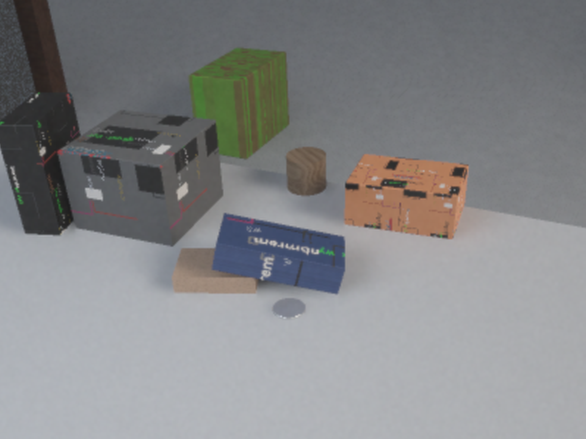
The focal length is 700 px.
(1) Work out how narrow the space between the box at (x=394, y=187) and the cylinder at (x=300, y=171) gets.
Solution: Approximately 35 mm.
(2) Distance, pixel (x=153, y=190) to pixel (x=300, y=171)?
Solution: Approximately 141 mm.
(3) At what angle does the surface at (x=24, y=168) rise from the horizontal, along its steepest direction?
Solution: Approximately 90 degrees.
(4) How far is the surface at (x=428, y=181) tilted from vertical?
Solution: Approximately 90 degrees.
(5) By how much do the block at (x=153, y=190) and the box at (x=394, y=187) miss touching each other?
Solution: Approximately 122 mm.
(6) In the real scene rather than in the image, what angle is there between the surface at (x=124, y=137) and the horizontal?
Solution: Approximately 0 degrees.
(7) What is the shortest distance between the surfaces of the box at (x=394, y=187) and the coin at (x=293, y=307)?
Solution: Approximately 112 mm.
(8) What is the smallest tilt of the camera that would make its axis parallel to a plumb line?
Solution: Approximately 60 degrees.
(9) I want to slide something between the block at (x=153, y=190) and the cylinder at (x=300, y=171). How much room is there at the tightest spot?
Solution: Approximately 59 mm.
